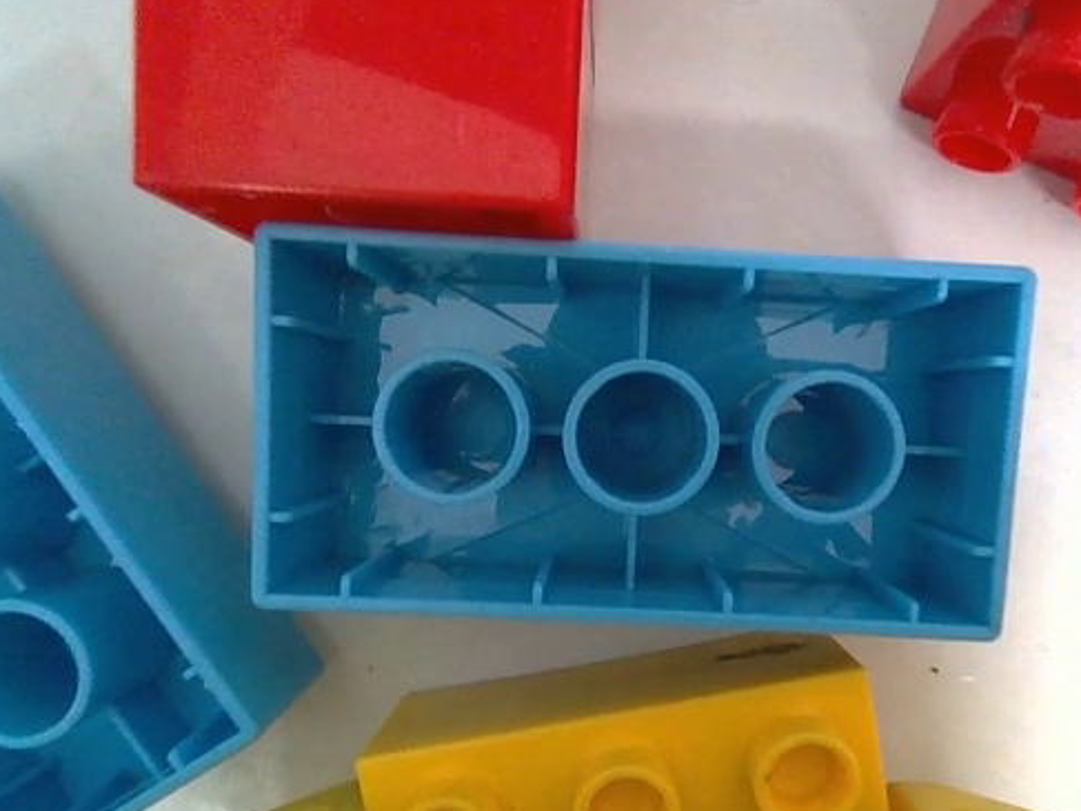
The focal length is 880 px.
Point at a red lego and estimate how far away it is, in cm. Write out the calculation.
Location: (367, 98)
Edge pixels: (136, 104), (580, 104)
Span in pixels = 580 - 136 = 444 px
Actual span: about 3.1 cm
Distance = focal length * actual span / span in pixels = 880 * 3.1 / 444 = 6.1 cm
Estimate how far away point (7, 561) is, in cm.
7.7
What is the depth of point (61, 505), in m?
0.082
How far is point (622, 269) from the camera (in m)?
0.074
